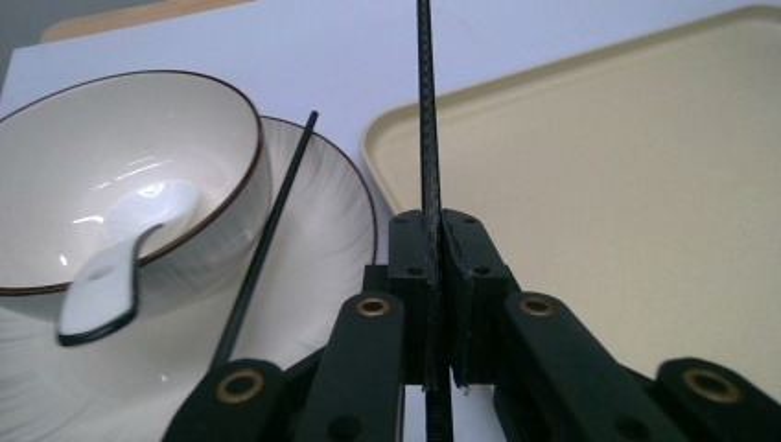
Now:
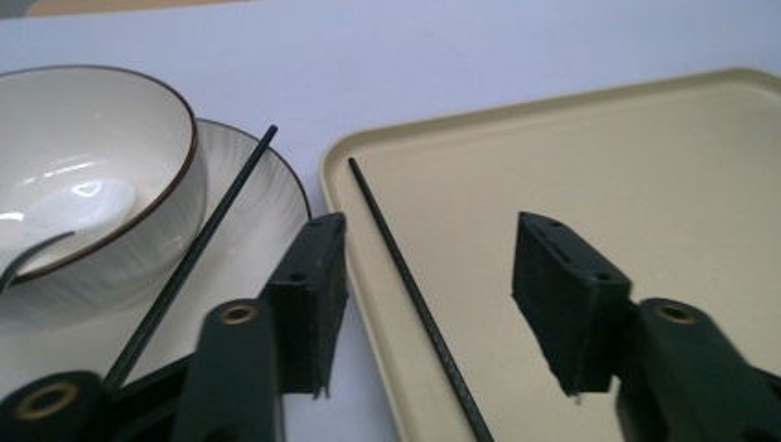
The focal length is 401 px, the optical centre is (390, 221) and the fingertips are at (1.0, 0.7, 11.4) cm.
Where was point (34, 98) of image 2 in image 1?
[102, 106]
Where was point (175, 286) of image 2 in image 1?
[258, 266]
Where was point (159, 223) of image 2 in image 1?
[245, 205]
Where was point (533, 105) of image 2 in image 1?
[554, 66]
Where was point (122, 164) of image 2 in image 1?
[185, 163]
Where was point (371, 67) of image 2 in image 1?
[389, 47]
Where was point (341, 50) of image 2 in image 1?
[358, 34]
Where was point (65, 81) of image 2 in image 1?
[128, 88]
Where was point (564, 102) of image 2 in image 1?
[584, 59]
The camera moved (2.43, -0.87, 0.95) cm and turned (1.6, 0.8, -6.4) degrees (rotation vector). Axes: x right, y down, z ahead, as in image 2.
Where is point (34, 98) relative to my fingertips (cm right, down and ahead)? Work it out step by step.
Same point in image 1: (102, 106)
Lens distortion: small
Corrected for the turn = (102, 106) rotated by (-1.6, -0.8, 6.4) degrees = (110, 85)
Parallax in x = 110 - 34 = 76 px
Pixels from centre = 110 - 390 = -280 px
Depth = (focal length * move right - pixels from centre * move ahead) / parallax = (401 * 2.43 - (-280) * 0.95) / 76 = (974.43 - (-266)) / 76 = 1240.43 / 76 = 16.3 cm
Right of the camera = (x - centre x) * depth / focal length = (34 - 390) * 16.3 / 401 = -14.5 cm
Down from the camera = (y - centre y) * depth / focal length = (98 - 221) * 16.3 / 401 = -5.0 cm
From the fingertips = (right, down, depth) - fingertips = (-14.5, -5.0, 16.3) - (1.0, 0.7, 11.4) = (-15.5, -5.7, 4.9) cm
Is that point where the fingertips would close? no
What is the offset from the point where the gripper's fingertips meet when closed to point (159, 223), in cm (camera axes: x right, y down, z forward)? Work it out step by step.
Same point in image 1: (245, 205)
Lens distortion: small
Corrected for the turn = (245, 205) rotated by (-1.6, -0.8, 6.4) degrees = (241, 200)
Parallax in x = 241 - 159 = 82 px
Pixels from centre = 241 - 390 = -149 px
Depth = (focal length * move right - pixels from centre * move ahead) / parallax = (401 * 2.43 - (-149) * 0.95) / 82 = (974.43 - (-141.55)) / 82 = 1115.98 / 82 = 13.6 cm
Right of the camera = (x - centre x) * depth / focal length = (159 - 390) * 13.6 / 401 = -7.8 cm
Down from the camera = (y - centre y) * depth / focal length = (223 - 221) * 13.6 / 401 = 0.1 cm
From the fingertips = (right, down, depth) - fingertips = (-7.8, 0.1, 13.6) - (1.0, 0.7, 11.4) = (-8.8, -0.6, 2.2) cm
Is that point where the fingertips would close? no
